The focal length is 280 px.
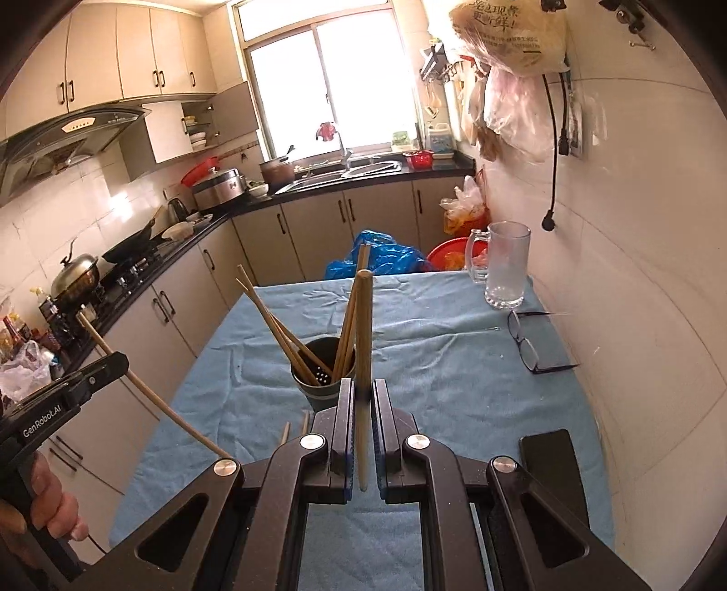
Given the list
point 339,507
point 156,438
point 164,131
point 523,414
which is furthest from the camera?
point 164,131

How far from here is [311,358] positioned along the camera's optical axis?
0.340 meters

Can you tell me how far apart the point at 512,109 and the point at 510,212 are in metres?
0.463

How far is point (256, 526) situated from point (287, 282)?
1.834 meters

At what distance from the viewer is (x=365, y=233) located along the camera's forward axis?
102.1 centimetres

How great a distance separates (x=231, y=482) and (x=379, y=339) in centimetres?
43.3

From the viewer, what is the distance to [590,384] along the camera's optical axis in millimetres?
429

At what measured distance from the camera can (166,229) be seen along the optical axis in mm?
1503

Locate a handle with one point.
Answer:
[472,257]

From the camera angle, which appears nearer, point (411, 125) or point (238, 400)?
point (238, 400)

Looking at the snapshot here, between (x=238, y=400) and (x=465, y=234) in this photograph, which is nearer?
(x=238, y=400)

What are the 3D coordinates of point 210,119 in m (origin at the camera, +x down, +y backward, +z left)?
(-1.501, -1.532, 1.144)

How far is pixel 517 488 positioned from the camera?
0.050m

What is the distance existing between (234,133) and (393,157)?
1.216 metres

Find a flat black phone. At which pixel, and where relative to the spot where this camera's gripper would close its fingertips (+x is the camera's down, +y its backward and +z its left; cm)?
(552, 468), offset (14.7, -10.5, -22.9)

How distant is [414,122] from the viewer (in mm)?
1569

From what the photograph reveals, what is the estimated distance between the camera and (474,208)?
3.604 ft

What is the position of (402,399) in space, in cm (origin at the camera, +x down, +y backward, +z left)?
(12.0, -38.0, -6.2)

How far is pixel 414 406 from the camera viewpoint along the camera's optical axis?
0.366 metres

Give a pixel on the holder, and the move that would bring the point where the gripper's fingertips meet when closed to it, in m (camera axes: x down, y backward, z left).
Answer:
(324, 377), offset (0.044, -0.222, 0.045)
